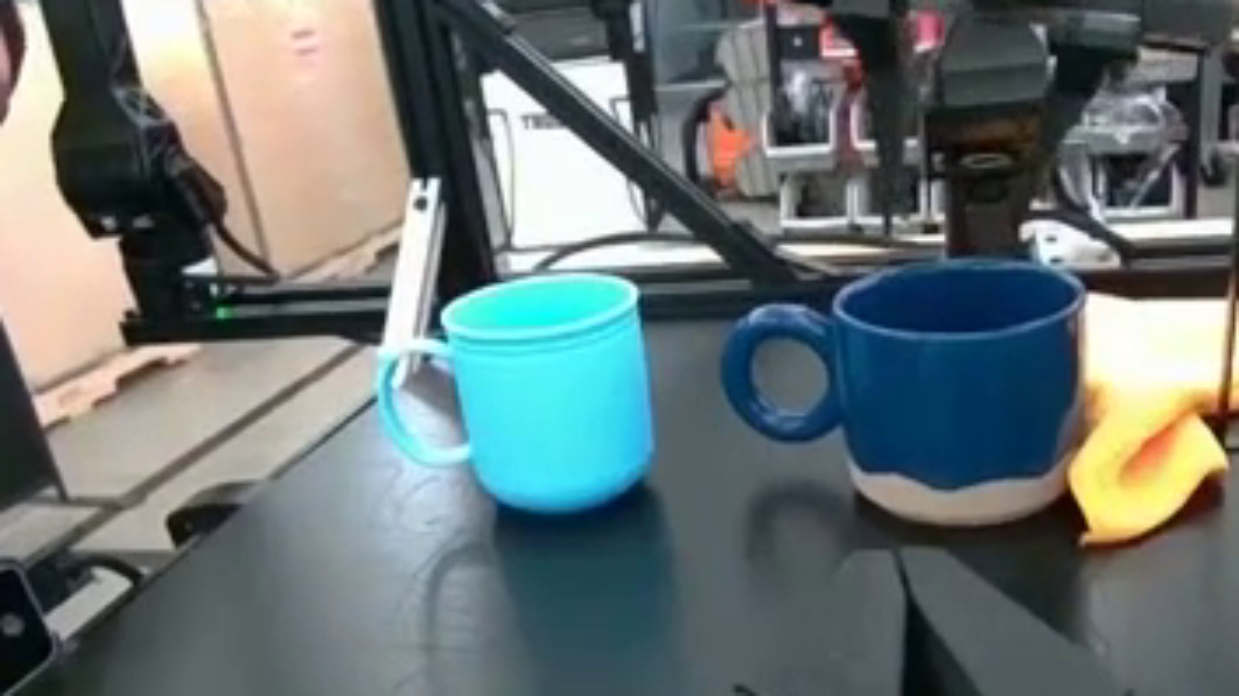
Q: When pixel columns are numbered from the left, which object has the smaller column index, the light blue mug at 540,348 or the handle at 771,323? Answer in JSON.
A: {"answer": "the light blue mug"}
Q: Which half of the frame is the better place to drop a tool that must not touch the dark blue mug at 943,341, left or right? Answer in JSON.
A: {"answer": "left"}
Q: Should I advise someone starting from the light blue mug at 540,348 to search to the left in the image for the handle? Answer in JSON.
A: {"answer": "no"}
